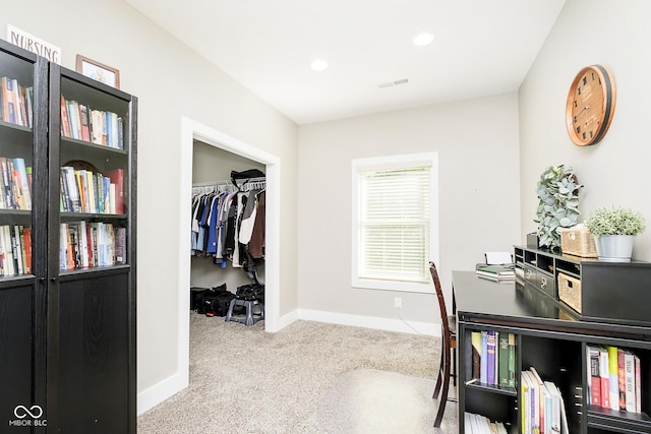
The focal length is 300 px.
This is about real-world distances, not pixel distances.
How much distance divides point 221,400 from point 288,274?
72.4 inches

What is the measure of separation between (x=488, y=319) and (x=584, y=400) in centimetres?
40

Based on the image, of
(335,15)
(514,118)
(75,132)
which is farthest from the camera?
(514,118)

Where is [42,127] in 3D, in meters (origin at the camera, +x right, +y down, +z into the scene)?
(-1.18, -0.37, 1.23)

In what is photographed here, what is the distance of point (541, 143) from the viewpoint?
2.38 metres

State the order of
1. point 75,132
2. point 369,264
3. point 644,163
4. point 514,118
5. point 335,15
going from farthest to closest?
point 369,264, point 514,118, point 335,15, point 75,132, point 644,163

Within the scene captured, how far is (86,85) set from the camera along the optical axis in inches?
56.0

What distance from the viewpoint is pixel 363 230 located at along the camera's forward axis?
379cm

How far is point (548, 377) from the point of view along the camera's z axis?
4.34ft

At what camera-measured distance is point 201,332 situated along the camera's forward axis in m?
3.39

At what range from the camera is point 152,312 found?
205 centimetres

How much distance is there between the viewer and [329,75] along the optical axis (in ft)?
9.19

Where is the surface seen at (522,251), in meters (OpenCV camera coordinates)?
(1.40, 0.25, 2.10)

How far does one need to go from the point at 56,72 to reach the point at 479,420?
8.10ft

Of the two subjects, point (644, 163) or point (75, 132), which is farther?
point (75, 132)

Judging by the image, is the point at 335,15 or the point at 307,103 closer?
the point at 335,15

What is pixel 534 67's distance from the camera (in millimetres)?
2535

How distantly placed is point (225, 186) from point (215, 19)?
103 inches

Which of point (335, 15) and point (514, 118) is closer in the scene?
point (335, 15)

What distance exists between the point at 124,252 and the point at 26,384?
2.11 feet

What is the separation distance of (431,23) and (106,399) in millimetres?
2981

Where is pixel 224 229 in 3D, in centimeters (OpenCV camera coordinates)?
(-131, 16, 382)

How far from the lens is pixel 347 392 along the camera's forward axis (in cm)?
219
